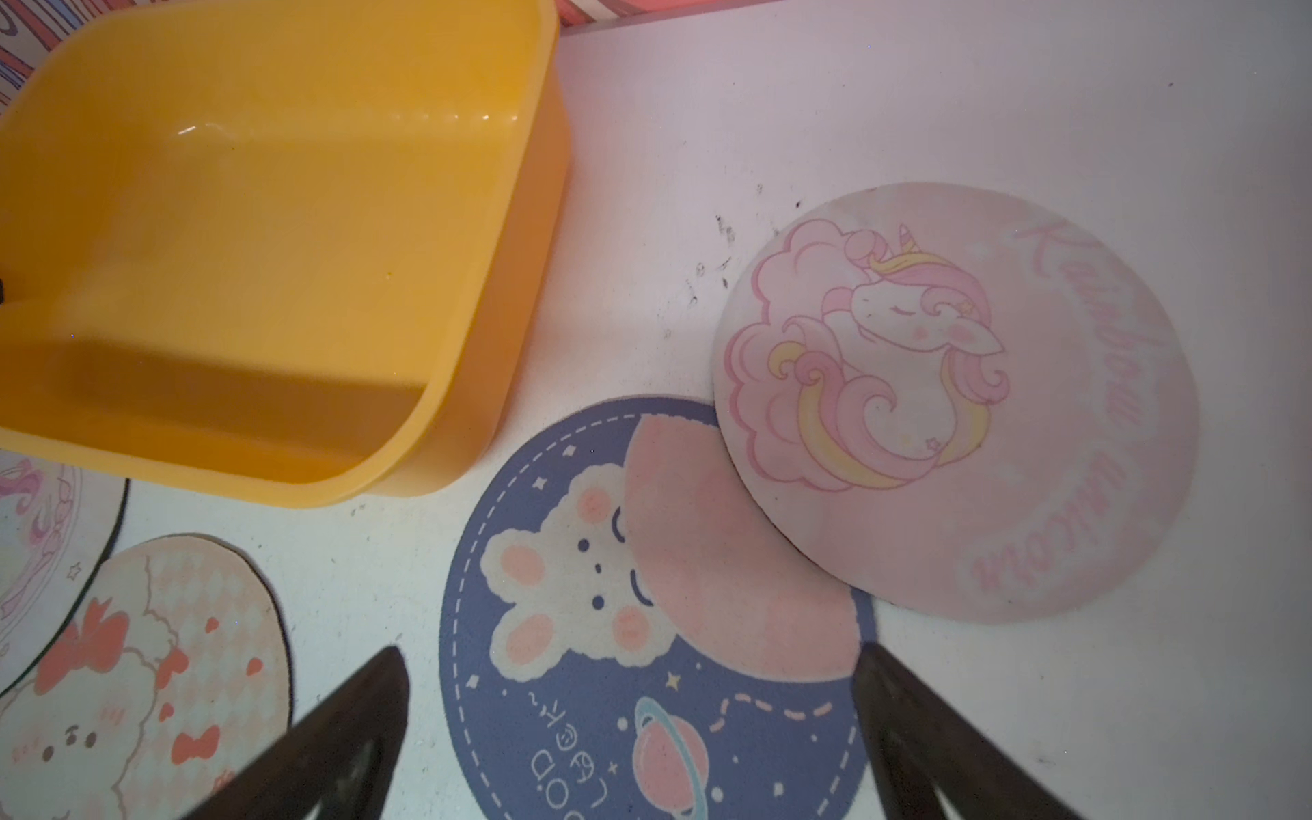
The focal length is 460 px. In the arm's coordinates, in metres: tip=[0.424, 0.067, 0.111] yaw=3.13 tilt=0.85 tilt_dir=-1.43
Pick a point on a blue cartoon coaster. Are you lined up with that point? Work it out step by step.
Blue cartoon coaster: at (649, 641)
Where the gripper would land if it went straight down: (681, 639)
Error right in the picture ≈ -0.013 m
Error up in the picture ≈ -0.001 m
Picture right, in the arm's axes = (cos(yaw), sin(yaw)) = (cos(3.13), sin(3.13)) = (-1.000, 0.012)
Picture up, in the arm's axes = (-sin(yaw), cos(yaw)) = (-0.012, -1.000)
Move = error right × picture right + error up × picture up = -0.013 × (-1.000, 0.012) + (-0.001) × (-0.012, -1.000) = (0.013, 0.001) m
New position = tip + move = (0.424, 0.067) + (0.013, 0.001) = (0.437, 0.068) m
Distance to move = √(0.013² + 0.001²) = 0.013 m
Lined up (within 0.02 m)? 0.013 < 0.02, so yes
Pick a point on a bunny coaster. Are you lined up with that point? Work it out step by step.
Bunny coaster: at (152, 702)
Where the gripper would land if it went straight down: (681, 639)
Error right in the picture ≈ -0.250 m
Error up in the picture ≈ -0.030 m
Picture right, in the arm's axes = (cos(yaw), sin(yaw)) = (cos(3.13), sin(3.13)) = (-1.000, 0.012)
Picture up, in the arm's axes = (-sin(yaw), cos(yaw)) = (-0.012, -1.000)
Move = error right × picture right + error up × picture up = -0.250 × (-1.000, 0.012) + (-0.030) × (-0.012, -1.000) = (0.250, 0.027) m
New position = tip + move = (0.424, 0.067) + (0.250, 0.027) = (0.674, 0.094) m
Distance to move = √(0.250² + 0.027²) = 0.251 m
Lined up (within 0.02 m)? 0.251 ≥ 0.02, so no
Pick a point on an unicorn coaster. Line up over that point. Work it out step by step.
Unicorn coaster: at (959, 400)
Where the gripper would land if it went straight down: (681, 639)
Error right in the picture ≈ 0.118 m
Error up in the picture ≈ 0.087 m
Picture right, in the arm's axes = (cos(yaw), sin(yaw)) = (cos(3.13), sin(3.13)) = (-1.000, 0.012)
Picture up, in the arm's axes = (-sin(yaw), cos(yaw)) = (-0.012, -1.000)
Move = error right × picture right + error up × picture up = 0.118 × (-1.000, 0.012) + 0.087 × (-0.012, -1.000) = (-0.119, -0.086) m
New position = tip + move = (0.424, 0.067) + (-0.119, -0.086) = (0.305, -0.019) m
Distance to move = √((-0.119)² + (-0.086)²) = 0.147 m
Lined up already (within 0.02 m)? 0.147 ≥ 0.02, so no
